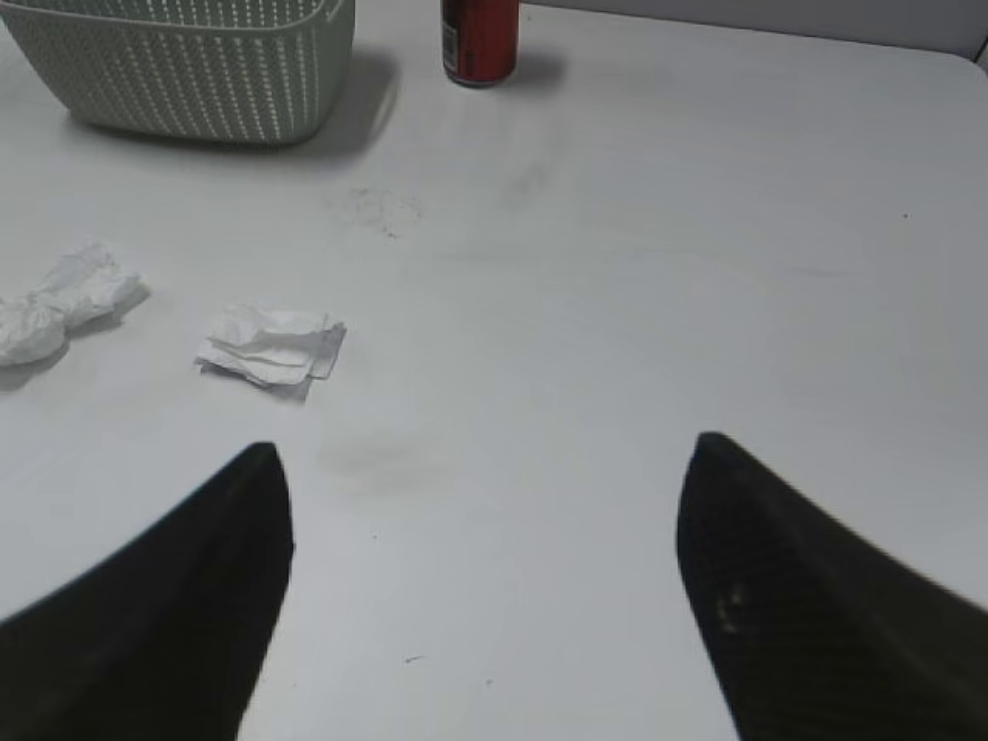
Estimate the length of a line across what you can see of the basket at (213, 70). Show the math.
Real size ~ 15.5 cm
Edge pixels: (37, 72), (345, 72)
Size in pixels = 345 - 37 = 308 px
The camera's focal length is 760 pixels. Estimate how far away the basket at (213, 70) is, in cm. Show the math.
Depth = focal length * real size / size in pixels = 760 * 15.5 / 308 = 38.2 cm
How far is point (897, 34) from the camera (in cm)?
47.5
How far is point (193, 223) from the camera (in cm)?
37.8
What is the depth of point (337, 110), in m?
0.431
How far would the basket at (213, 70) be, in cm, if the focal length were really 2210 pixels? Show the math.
Depth = focal length * real size / size in pixels = 2210 * 15.5 / 308 = 111.2 cm
